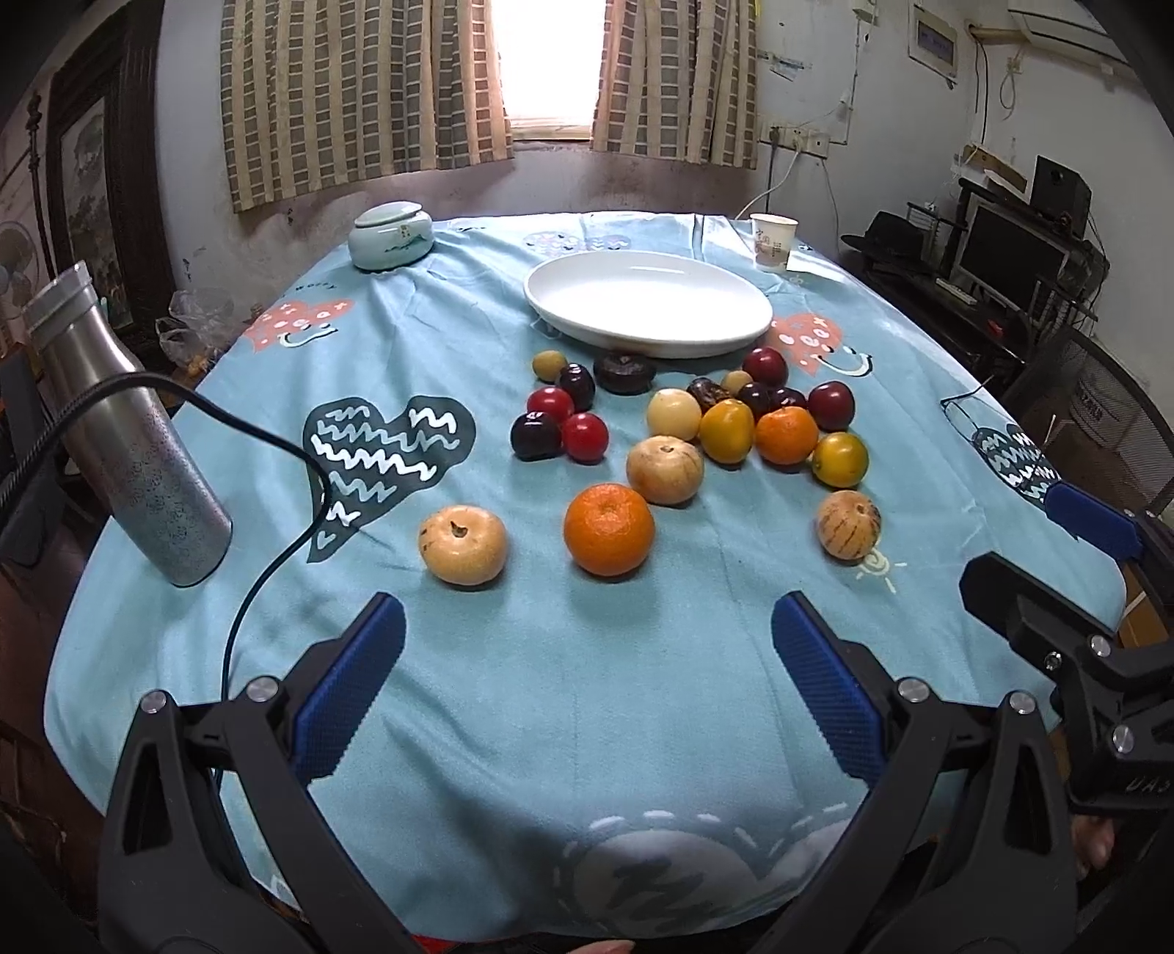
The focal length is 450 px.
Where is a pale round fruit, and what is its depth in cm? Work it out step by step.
Position in the image: (666, 468)
Edge pixels: (626, 470), (703, 470)
Size in the image = 703 - 626 = 77 px
Actual size ~ 4.4 cm
Depth = focal length * actual size / size in the image = 450 * 4.4 / 77 = 25.7 cm
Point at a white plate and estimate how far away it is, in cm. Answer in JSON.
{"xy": [642, 303], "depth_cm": 46.9}
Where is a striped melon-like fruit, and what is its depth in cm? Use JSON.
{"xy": [850, 518], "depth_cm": 22.2}
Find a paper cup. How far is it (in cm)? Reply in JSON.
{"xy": [772, 230], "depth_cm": 54.9}
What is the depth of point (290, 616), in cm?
20.0
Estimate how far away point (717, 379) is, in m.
0.372
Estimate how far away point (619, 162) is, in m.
1.083
